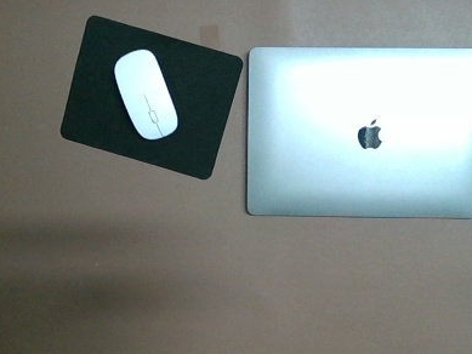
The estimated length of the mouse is 0.111 metres.
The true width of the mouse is 0.056 metres.
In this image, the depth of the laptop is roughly 0.589 metres.
